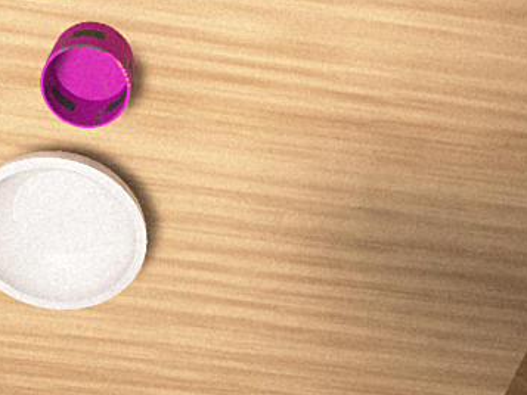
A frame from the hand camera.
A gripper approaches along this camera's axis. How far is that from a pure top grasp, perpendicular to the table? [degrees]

31

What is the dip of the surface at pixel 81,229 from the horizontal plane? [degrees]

0

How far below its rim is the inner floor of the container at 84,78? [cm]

2.6

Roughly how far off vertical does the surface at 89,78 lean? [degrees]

90

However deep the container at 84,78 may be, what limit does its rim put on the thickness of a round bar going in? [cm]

3.5

